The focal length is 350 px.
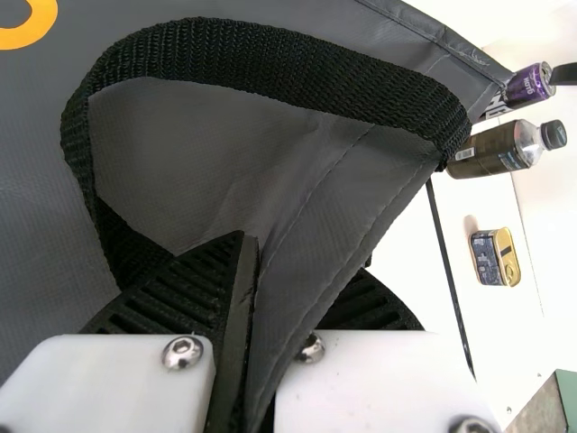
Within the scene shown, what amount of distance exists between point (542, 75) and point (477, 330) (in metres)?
0.41

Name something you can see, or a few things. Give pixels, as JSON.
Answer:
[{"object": "webbing handle", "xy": [270, 58]}]

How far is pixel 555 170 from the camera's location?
678 millimetres

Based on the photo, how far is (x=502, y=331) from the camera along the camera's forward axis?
2.048 ft

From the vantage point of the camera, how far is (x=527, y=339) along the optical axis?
26.46 inches

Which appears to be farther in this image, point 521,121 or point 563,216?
point 563,216

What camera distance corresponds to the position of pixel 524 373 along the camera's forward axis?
64.4 cm

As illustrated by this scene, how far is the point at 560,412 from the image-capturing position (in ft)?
7.59

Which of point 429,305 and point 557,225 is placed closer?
point 429,305

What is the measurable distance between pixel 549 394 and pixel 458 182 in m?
2.51

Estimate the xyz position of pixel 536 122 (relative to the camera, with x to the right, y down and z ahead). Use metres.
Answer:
(0.492, -0.176, 0.691)

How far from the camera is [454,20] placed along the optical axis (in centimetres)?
63.3

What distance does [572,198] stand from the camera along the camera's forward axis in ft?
2.18

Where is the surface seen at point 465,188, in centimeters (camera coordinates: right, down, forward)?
(31.5, -3.9, 62.3)

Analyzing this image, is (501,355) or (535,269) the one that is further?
(535,269)

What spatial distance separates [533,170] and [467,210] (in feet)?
0.72

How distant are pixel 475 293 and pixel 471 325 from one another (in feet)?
0.17

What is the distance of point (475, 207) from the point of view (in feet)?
2.08
